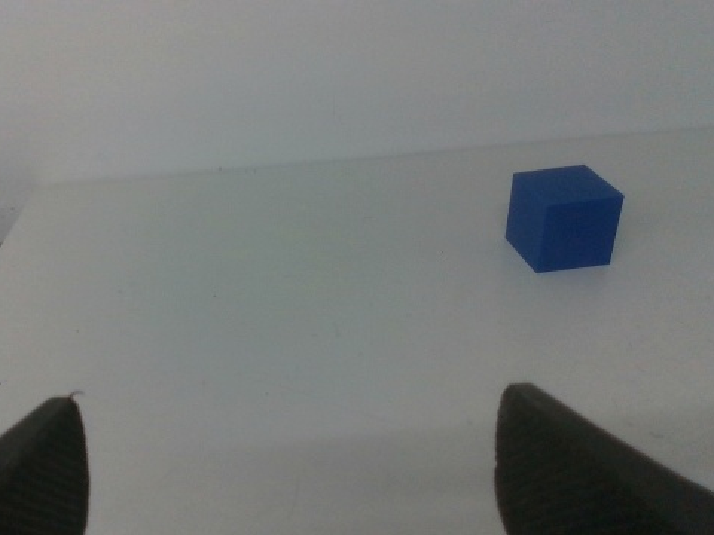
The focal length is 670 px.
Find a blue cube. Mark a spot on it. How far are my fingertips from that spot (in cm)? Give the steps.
Where the fingertips would meet: pixel (291, 443), depth ≈ 11.9 cm
Blue cube: pixel (564, 201), depth ≈ 40.9 cm
Ahead = object depth - fingertip depth = 40.9 - 11.9 = 29.0 cm
Right of the fingertips ≈ 17.5 cm
Down from the fingertips ≈ -7.1 cm
Total distance = √(ahead² + right² + down²) = √(29.0² + 17.5² + (-7.1)²) = 34.6 cm
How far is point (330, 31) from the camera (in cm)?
55.0
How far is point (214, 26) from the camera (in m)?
0.544
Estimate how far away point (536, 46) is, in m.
0.569
